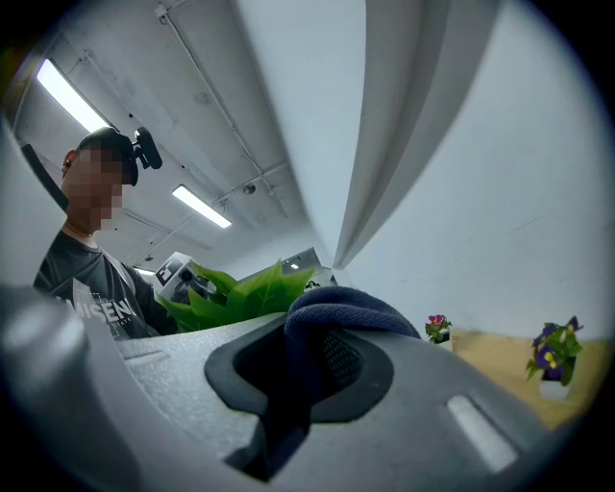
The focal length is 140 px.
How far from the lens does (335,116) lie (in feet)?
1.258

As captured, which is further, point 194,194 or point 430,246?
point 194,194

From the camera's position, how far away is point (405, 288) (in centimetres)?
76.6

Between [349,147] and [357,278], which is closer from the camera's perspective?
[349,147]

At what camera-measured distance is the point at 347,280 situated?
276.9 cm

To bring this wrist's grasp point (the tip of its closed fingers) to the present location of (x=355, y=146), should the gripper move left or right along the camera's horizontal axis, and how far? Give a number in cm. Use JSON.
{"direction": "right", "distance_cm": 16.4}

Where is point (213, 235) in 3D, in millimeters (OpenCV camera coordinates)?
(-2378, -201, 3447)

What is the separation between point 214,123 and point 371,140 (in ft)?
6.799

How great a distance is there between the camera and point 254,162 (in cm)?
181.2

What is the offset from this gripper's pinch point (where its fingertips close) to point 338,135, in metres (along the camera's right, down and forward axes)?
(0.128, -0.437, 0.329)

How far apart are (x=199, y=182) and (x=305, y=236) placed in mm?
2461

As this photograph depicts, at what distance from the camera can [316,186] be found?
115.0 cm

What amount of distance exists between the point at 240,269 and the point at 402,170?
3827 millimetres

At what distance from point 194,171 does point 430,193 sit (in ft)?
8.346

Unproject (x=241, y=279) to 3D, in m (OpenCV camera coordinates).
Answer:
(-1.605, 0.912, 3.486)

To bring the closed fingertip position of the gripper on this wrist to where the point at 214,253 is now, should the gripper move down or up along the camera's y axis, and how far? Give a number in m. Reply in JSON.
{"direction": "down", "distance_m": 0.227}

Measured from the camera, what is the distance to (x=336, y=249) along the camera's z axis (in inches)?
61.55

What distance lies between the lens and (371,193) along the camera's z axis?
0.705m

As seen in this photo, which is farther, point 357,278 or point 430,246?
point 357,278

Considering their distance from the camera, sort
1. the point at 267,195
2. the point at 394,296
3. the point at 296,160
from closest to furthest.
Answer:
1. the point at 394,296
2. the point at 296,160
3. the point at 267,195

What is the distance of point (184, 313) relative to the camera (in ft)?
0.343

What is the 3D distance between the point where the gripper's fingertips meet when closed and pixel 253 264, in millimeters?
3681

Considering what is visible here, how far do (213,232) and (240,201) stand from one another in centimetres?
132.5

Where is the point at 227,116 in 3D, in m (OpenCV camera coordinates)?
(-0.845, -1.392, 1.171)

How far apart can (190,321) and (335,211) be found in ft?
3.111

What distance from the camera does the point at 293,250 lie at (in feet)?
11.234

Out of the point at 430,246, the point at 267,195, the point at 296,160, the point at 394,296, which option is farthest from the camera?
the point at 267,195
